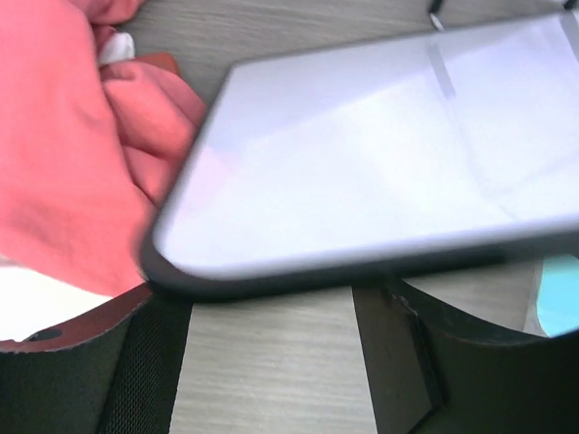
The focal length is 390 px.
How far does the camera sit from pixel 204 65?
0.327 meters

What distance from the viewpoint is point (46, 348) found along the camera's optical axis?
62mm

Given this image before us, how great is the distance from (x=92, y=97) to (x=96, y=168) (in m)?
0.045

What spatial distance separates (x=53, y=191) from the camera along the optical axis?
0.823 ft

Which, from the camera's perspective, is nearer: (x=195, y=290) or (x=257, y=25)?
(x=195, y=290)

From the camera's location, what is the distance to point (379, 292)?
0.112 meters

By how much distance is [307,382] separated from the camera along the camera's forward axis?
32.3 cm

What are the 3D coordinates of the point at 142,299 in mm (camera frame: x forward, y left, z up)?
(100, 38, -22)

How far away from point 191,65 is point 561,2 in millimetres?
335

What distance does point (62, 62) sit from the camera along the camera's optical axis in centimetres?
23.6

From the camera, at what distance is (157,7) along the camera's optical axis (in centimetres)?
32.7

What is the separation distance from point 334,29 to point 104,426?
34.0 cm

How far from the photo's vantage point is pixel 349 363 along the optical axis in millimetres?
325

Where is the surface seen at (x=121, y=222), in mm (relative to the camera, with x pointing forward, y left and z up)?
(252, 111, -4)

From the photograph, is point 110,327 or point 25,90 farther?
point 25,90

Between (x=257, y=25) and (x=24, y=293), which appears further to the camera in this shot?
(x=257, y=25)

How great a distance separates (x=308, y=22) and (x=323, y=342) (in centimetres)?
27.6

